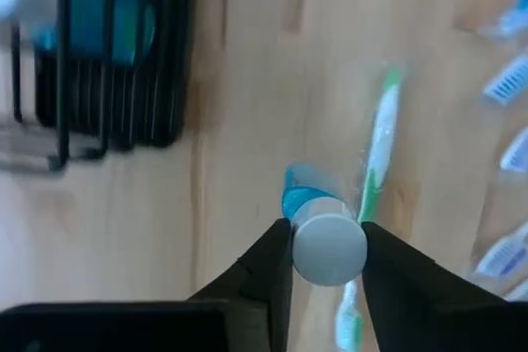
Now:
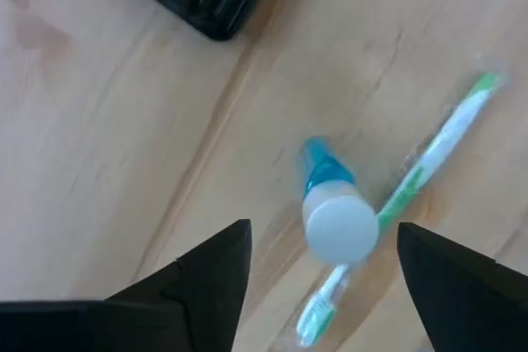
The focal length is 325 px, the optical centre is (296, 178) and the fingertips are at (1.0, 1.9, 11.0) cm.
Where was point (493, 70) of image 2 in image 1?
[395, 64]
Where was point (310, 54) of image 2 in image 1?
[243, 121]
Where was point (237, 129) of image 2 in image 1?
[215, 201]
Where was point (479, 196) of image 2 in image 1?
[438, 168]
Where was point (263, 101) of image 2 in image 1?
[224, 172]
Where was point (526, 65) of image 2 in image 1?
[420, 47]
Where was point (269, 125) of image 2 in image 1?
[239, 186]
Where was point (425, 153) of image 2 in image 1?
[370, 156]
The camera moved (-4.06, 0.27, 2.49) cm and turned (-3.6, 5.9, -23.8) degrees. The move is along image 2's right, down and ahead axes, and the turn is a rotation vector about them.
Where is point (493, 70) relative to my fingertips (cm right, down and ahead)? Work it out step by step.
In image 1: (395, 64)
Lens distortion: small
Without the rotation = (395, 64) rotated by (3.6, -5.9, 23.8) degrees = (403, 88)
Shift in x = 403 - 493 = -90 px
Pixels from centre = 403 - 296 = 107 px
Depth = (focal length * move right - pixels from centre * move ahead) / shift = (325 * (-4.06) - 107 * 2.49) / (-90) = (-1319.5 - 266.43) / (-90) = -1585.93 / (-90) = 17.6 cm
Right of the camera: about 10.8 cm
Down from the camera: about -5.9 cm
From the fingertips = (right, down, depth) - fingertips = (10.8, -5.9, 17.6) - (1.0, 1.9, 11.0) = (9.8, -7.8, 6.6) cm
Would closing now pinch that exact spot? no
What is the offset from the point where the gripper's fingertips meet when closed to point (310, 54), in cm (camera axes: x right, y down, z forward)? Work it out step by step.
In image 1: (243, 121)
Lens distortion: small
Without the rotation = (243, 121) rotated by (3.6, -5.9, 23.8) degrees = (241, 75)
Shift in x = 241 - 310 = -69 px
Pixels from centre = 241 - 296 = -55 px
Depth = (focal length * move right - pixels from centre * move ahead) / shift = (325 * (-4.06) - (-55) * 2.49) / (-69) = (-1319.5 - (-136.95)) / (-69) = -1182.55 / (-69) = 17.1 cm
Right of the camera = (x - centre x) * depth / focal length = (310 - 296) * 17.1 / 325 = 0.7 cm
Down from the camera = (y - centre y) * depth / focal length = (54 - 178) * 17.1 / 325 = -6.5 cm
From the fingertips = (right, down, depth) - fingertips = (0.7, -6.5, 17.1) - (1.0, 1.9, 11.0) = (-0.3, -8.4, 6.1) cm
Would closing now pinch that exact spot? no
